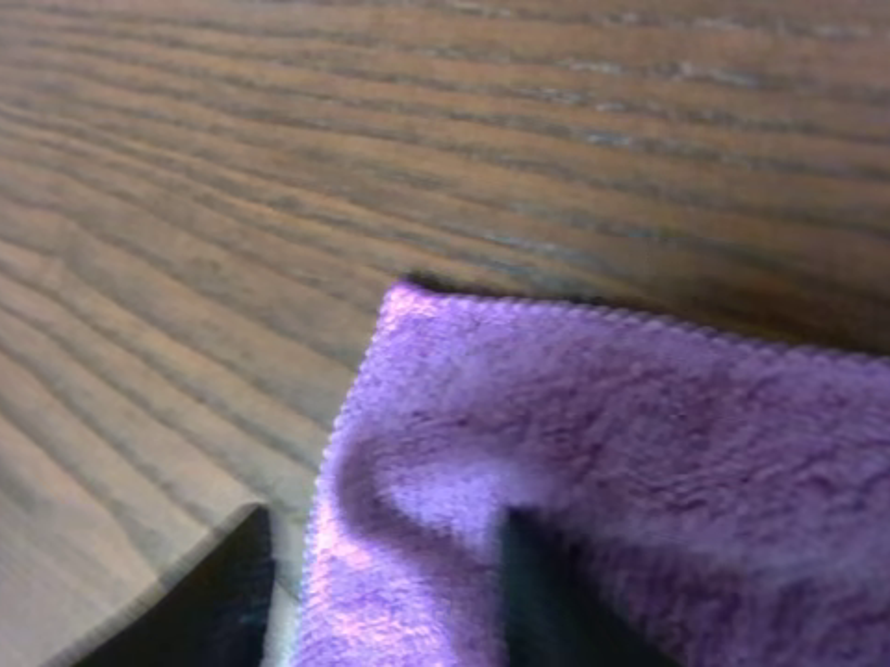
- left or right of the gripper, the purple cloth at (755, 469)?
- right
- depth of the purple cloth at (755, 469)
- 8.0 centimeters
